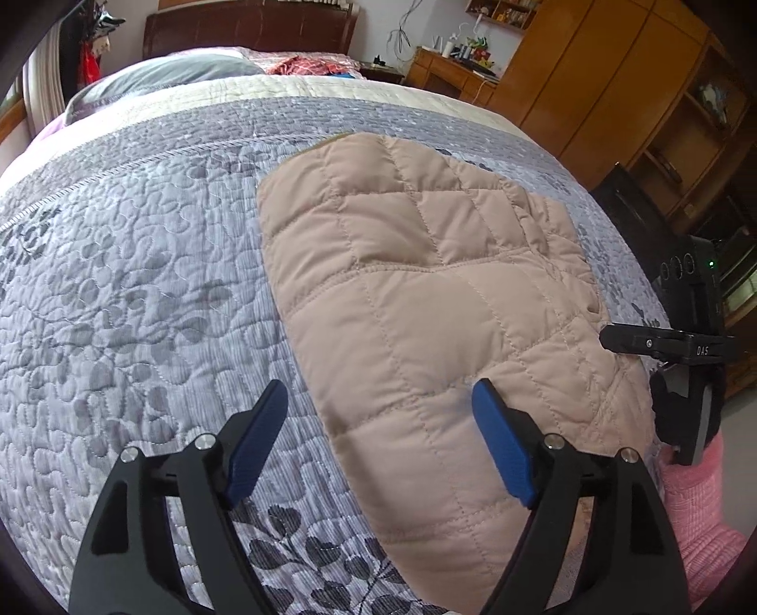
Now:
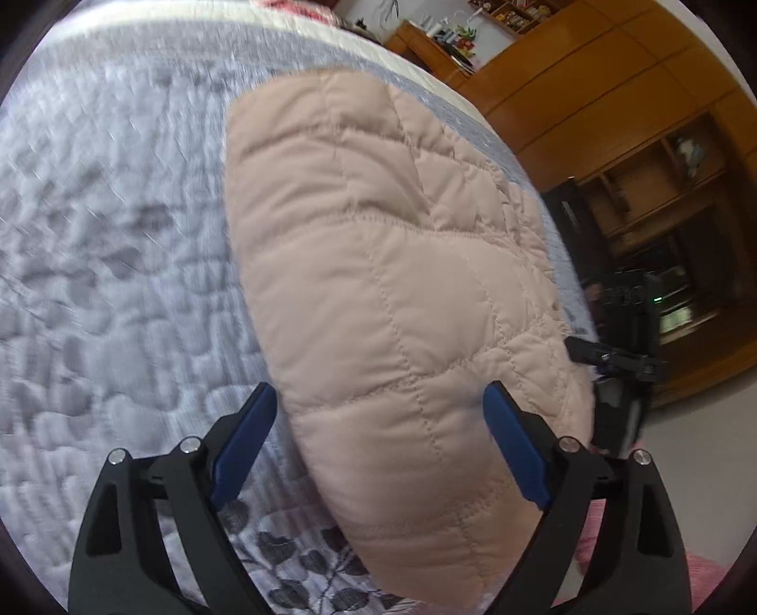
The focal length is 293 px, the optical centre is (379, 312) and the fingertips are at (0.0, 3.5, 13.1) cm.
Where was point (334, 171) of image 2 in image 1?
[339, 235]
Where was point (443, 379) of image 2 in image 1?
[445, 397]
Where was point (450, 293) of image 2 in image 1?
[448, 320]
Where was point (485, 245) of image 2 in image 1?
[499, 266]
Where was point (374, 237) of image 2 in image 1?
[375, 285]
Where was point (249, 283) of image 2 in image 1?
[291, 337]
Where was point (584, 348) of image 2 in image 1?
[626, 335]
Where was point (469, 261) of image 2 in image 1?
[475, 285]
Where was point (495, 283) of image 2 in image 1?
[505, 300]
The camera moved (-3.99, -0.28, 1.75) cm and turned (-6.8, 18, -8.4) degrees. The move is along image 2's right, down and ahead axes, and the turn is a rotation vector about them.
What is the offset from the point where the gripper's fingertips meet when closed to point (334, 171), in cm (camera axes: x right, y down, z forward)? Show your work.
Same point in image 1: (339, 235)
Lens distortion: small
With the camera's turn undone = (339, 235) rotated by (6.8, -18, 8.4) degrees = (250, 174)
Shift in x = 250 - 334 = -84 px
Pixels from centre = 250 - 379 = -129 px
Depth = (focal length * move right - pixels from centre * move ahead) / shift = (293 * (-3.99) - (-129) * 1.75) / (-84) = (-1169.07 - (-225.75)) / (-84) = -943.32 / (-84) = 11.2 cm
Right of the camera: about -1.9 cm
Down from the camera: about -5.9 cm
Offset = (right, down, depth) - fingertips = (-1.9, -5.9, 11.2) - (0.0, 3.5, 13.1) = (-1.9, -9.4, -1.9) cm
Between the fingers? no
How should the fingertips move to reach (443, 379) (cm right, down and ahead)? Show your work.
Same point in image 1: (445, 397)
Lens distortion: small
With the camera's turn undone = (445, 397) rotated by (6.8, -18, 8.4) degrees = (341, 361)
Shift in x = 341 - 443 = -102 px
Pixels from centre = 341 - 379 = -38 px
Depth = (focal length * move right - pixels from centre * move ahead) / shift = (293 * (-3.99) - (-38) * 1.75) / (-102) = (-1169.07 - (-66.5)) / (-102) = -1102.57 / (-102) = 10.8 cm
Right of the camera = (x - centre x) * depth / focal length = (443 - 379) * 10.8 / 293 = 2.4 cm
Down from the camera = (y - centre y) * depth / focal length = (379 - 312) * 10.8 / 293 = 2.5 cm
Offset = (right, down, depth) - fingertips = (2.4, 2.5, 10.8) - (0.0, 3.5, 13.1) = (2.4, -1.0, -2.3) cm
Between the fingers? maybe
